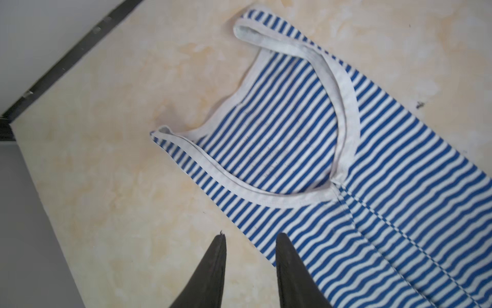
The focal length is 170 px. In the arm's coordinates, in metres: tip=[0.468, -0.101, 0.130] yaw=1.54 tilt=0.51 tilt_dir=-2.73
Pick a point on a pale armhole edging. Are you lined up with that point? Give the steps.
Pale armhole edging: pixel (250, 31)
Where the gripper would land: (268, 192)
Offset right in the image ≈ -0.023 m
Offset up in the image ≈ 0.186 m
Image right, in the arm's axes = (cos(yaw), sin(yaw)) = (cos(1.54), sin(1.54)) = (0.031, 1.000)
Image up, in the arm's axes = (-sin(yaw), cos(yaw)) = (-1.000, 0.031)
Move = offset right × image right + offset up × image up = -0.023 × (0.031, 1.000) + 0.186 × (-1.000, 0.031) = (-0.187, -0.017) m
Target = tip + move = (0.468, -0.101) + (-0.187, -0.017) = (0.281, -0.118) m
Distance to move = √((-0.187)² + (-0.017)²) = 0.188 m
Lined up (within 0.02 m)? 0.188 ≥ 0.02, so no
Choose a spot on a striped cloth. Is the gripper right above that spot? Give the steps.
Striped cloth: pixel (378, 201)
Where the gripper would land: (268, 192)
Offset right in the image ≈ 0.120 m
Offset up in the image ≈ -0.003 m
Image right, in the arm's axes = (cos(yaw), sin(yaw)) = (cos(1.54), sin(1.54)) = (0.031, 1.000)
Image up, in the arm's axes = (-sin(yaw), cos(yaw)) = (-1.000, 0.031)
Move = offset right × image right + offset up × image up = 0.120 × (0.031, 1.000) + (-0.003) × (-1.000, 0.031) = (0.007, 0.120) m
Target = tip + move = (0.468, -0.101) + (0.007, 0.120) = (0.475, 0.019) m
Distance to move = √(0.007² + 0.120²) = 0.120 m
Lined up (within 0.02 m)? 0.120 ≥ 0.02, so no
